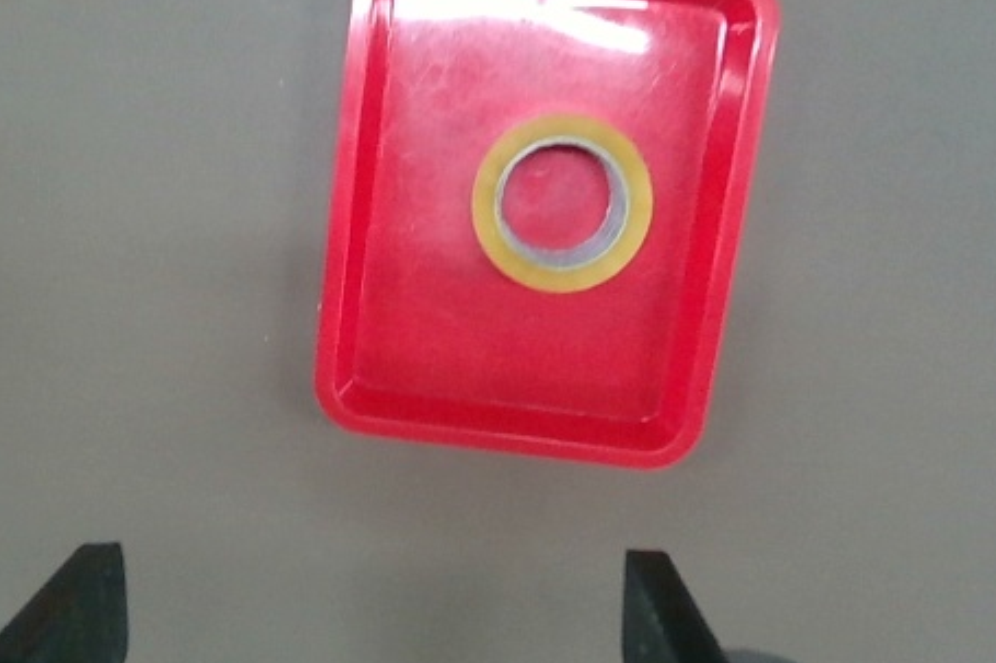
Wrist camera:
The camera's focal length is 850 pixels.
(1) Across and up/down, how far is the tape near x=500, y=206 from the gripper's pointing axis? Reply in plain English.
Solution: Shift 56 millimeters right and 49 millimeters up.
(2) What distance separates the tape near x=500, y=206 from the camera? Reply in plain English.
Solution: Approximately 576 millimeters.
